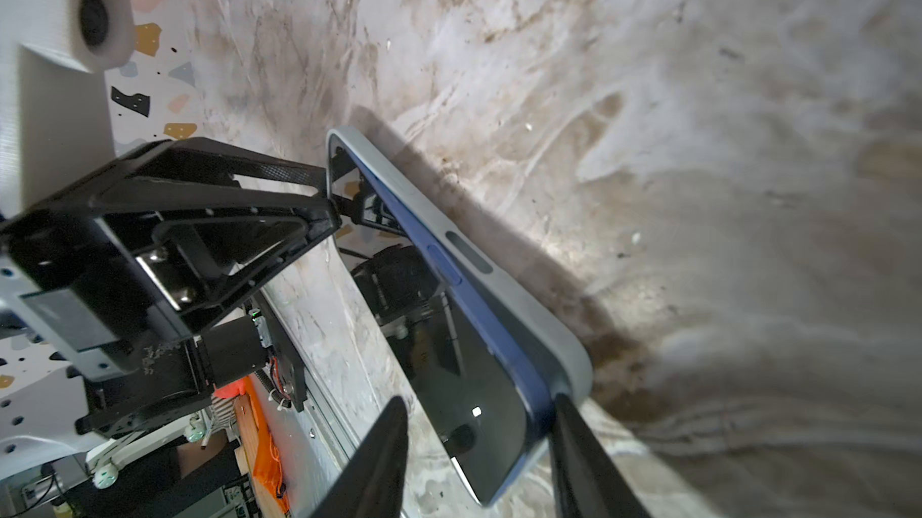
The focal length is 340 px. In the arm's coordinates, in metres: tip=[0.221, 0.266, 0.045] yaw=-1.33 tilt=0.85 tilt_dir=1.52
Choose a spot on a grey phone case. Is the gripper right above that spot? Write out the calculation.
Grey phone case: pixel (525, 307)
Spot straight below the gripper: (487, 404)
Gap right in the picture ≈ 0.000 m
Gap up in the picture ≈ 0.024 m
Picture right, in the arm's axes = (cos(yaw), sin(yaw)) = (cos(-1.33), sin(-1.33)) = (0.238, -0.971)
Picture up, in the arm's axes = (-sin(yaw), cos(yaw)) = (0.971, 0.238)
Move = gap right × picture right + gap up × picture up = 0.000 × (0.238, -0.971) + 0.024 × (0.971, 0.238) = (0.023, 0.006) m
Goal = tip + move = (0.221, 0.266) + (0.023, 0.006) = (0.244, 0.272) m
Length of the move = √(0.023² + 0.006²) = 0.024 m
Lined up (within 0.02 m)? 0.024 ≥ 0.02, so no
